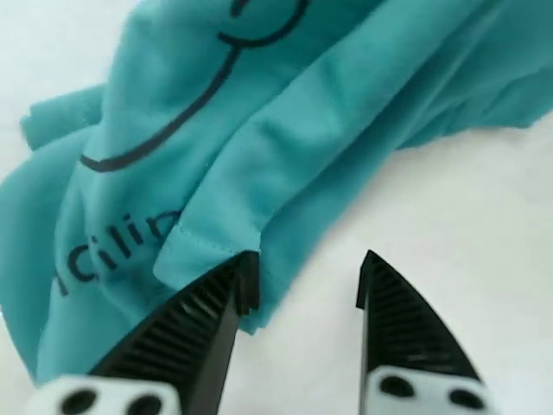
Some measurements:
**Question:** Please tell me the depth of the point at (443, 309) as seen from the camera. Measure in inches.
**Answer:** 6.2 in.

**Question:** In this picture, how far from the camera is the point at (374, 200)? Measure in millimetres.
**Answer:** 149 mm.

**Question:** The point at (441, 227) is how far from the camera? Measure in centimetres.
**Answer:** 14.9 cm.

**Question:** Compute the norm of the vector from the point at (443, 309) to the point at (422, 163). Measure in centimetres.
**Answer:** 6.1 cm.

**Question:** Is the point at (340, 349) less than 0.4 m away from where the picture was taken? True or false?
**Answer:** True.

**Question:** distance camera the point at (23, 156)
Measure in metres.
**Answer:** 0.164 m.

